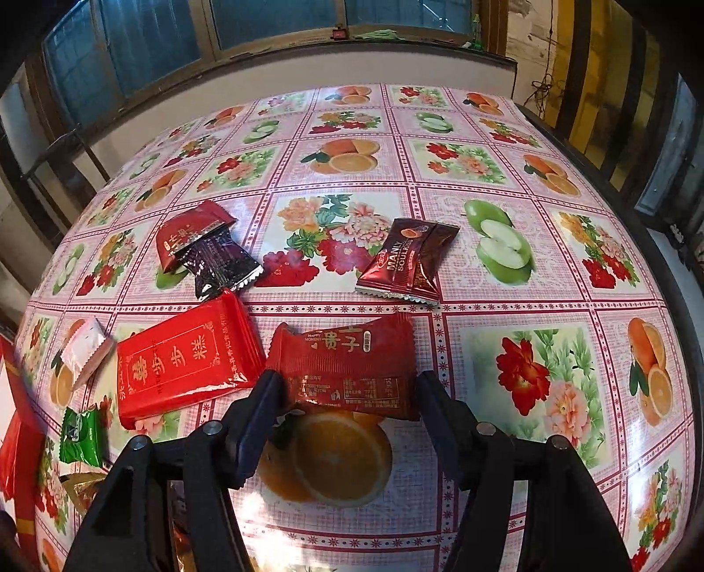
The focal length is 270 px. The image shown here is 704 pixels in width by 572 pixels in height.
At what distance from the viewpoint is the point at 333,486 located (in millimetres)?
101

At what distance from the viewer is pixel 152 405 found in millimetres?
113

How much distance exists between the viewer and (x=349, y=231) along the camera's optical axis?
0.184 m

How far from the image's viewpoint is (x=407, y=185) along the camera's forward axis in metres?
0.211

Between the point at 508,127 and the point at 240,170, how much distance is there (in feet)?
1.312

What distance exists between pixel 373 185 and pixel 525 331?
0.164 m

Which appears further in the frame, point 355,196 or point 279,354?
point 355,196

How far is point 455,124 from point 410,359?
353 millimetres

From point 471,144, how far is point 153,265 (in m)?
0.363

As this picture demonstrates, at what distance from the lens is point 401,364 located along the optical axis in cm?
12.0

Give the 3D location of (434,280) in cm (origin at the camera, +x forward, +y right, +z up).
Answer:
(14.2, 4.7, 1.3)

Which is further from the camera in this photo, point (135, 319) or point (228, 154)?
point (228, 154)

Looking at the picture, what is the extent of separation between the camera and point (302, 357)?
0.122 metres

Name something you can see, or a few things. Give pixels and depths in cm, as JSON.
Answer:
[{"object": "large red packet", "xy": [185, 357], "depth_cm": 12.4}, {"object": "fruit-print tablecloth", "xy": [506, 273], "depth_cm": 15.6}, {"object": "dark brown packet", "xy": [407, 260], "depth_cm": 14.4}]

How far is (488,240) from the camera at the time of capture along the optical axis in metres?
0.173

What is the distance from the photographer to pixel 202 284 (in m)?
0.157

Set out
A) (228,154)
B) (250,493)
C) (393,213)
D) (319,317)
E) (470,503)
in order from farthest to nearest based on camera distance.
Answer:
(228,154), (393,213), (319,317), (250,493), (470,503)

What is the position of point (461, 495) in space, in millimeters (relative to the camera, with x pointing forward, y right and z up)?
(92, 52, -88)
